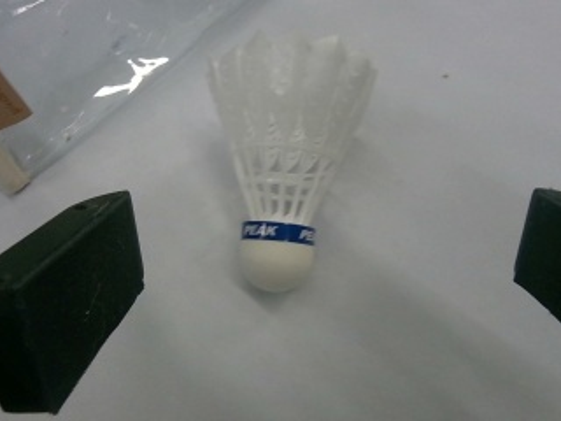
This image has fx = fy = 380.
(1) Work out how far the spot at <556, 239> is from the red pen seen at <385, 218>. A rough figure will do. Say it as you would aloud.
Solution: red pen not found
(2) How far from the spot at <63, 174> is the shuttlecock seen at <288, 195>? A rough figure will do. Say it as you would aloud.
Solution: four inches
